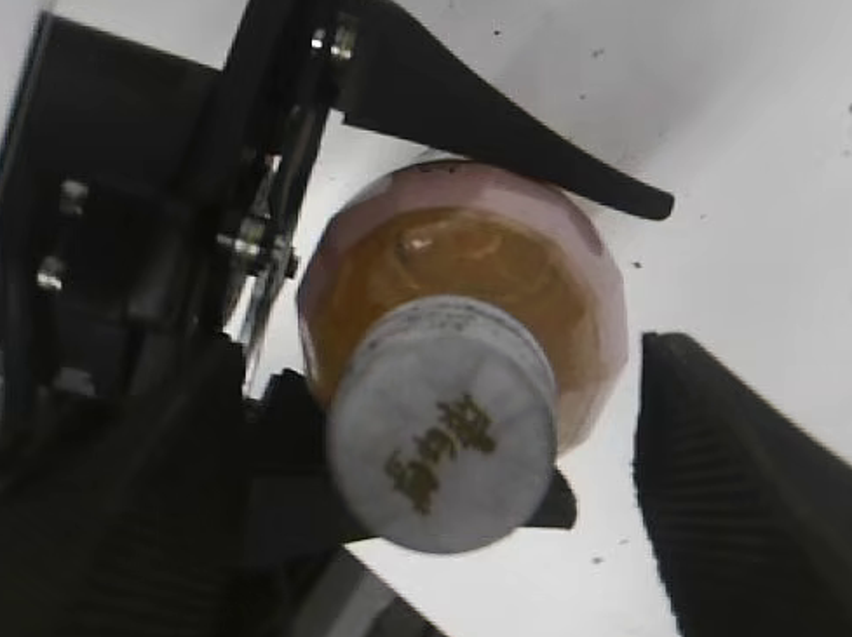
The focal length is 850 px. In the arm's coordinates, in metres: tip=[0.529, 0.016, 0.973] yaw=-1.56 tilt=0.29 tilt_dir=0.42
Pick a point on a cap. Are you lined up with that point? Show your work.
Cap: at (439, 446)
Where the gripper would land: (445, 401)
Gap right in the image ~ 0.001 m
Gap up in the image ~ 0.002 m
Image right, in the arm's axes = (cos(yaw), sin(yaw)) = (cos(-1.56), sin(-1.56)) = (0.011, -1.000)
Image up, in the arm's axes = (-sin(yaw), cos(yaw)) = (1.000, 0.011)
Move = gap right * image right + gap up * image up = 0.001 * (0.011, -1.000) + 0.002 * (1.000, 0.011) = (0.002, -0.001) m
Target = tip + move = (0.529, 0.016) + (0.002, -0.001) = (0.531, 0.015) m
Length of the move = sqrt(0.002**2 + (-0.001)**2) = 0.002 m
Lined up (within 0.02 m)? 0.002 < 0.02, so yes
